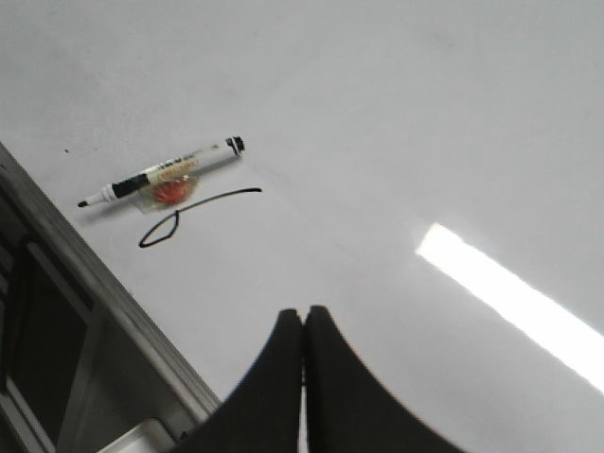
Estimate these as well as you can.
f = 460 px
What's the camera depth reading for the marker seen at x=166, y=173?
37.6 cm
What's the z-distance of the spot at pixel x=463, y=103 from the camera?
38.5 cm
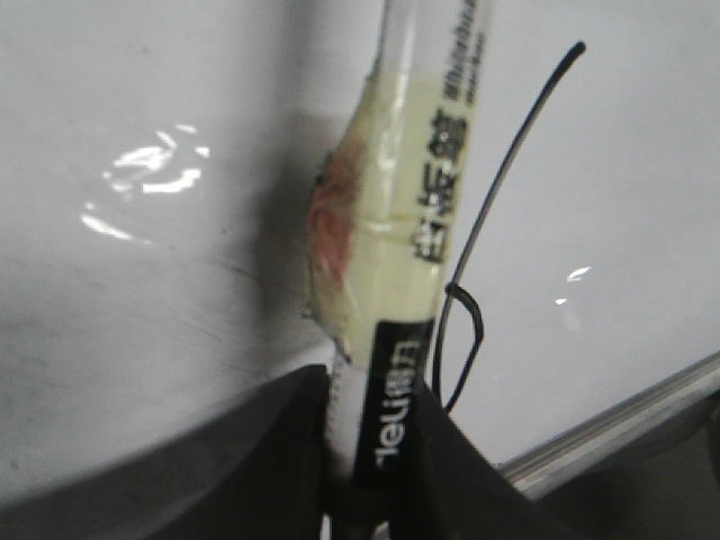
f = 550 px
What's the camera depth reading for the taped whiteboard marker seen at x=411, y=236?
7.9 cm
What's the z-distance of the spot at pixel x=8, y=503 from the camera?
10.2 cm
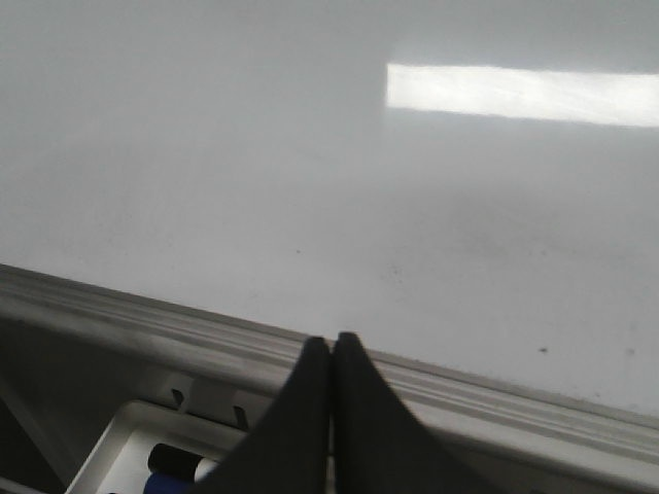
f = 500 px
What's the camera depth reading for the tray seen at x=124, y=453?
29.8 cm
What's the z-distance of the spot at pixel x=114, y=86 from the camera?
20.2 cm
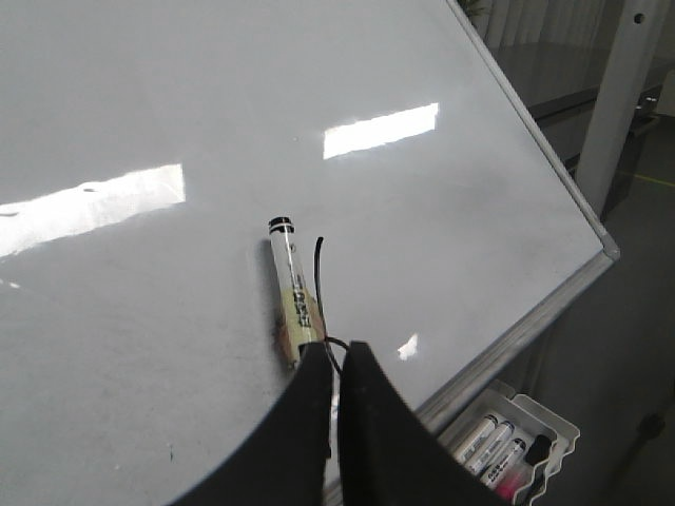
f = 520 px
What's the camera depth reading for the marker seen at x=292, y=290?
30.1 cm
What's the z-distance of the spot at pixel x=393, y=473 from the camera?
6.7 cm
